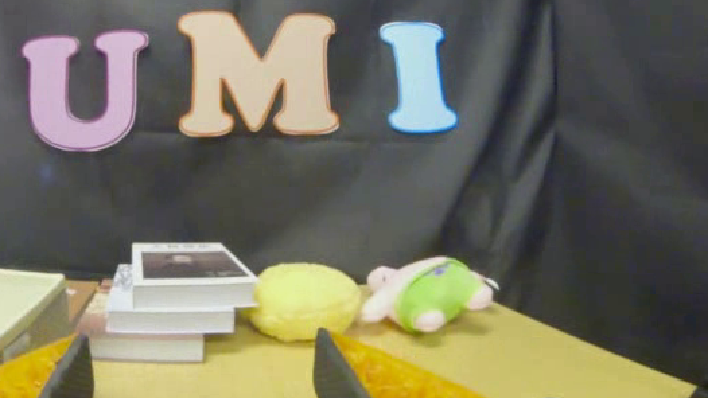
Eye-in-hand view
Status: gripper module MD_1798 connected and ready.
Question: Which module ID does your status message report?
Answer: MD_1798

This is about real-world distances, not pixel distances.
Question: Can you estimate how far the spot at (234, 292) is from the spot at (57, 293)? Roughly is fine. Reply in plain English.
Answer: A straight line from the spot at (57, 293) to the spot at (234, 292) would be 259mm long.

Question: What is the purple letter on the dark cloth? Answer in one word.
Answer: U

Question: How much extra depth does the spot at (162, 268) have over the spot at (57, 293)? Roughly is fine. Reply in plain English.
Answer: Along the optical axis, the spot at (162, 268) is offset behind the spot at (57, 293) by 262mm.

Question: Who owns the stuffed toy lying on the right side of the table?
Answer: I can't tell who owns it from the photo.

Question: Can you see whether the spot at (190, 365) or the spot at (123, 73) is farther from the camera? Reply in plain English.
Answer: Comparing the spot at (190, 365) with the spot at (123, 73), the object at greater depth is the spot at (123, 73).

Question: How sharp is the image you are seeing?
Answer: Slightly soft and blurry

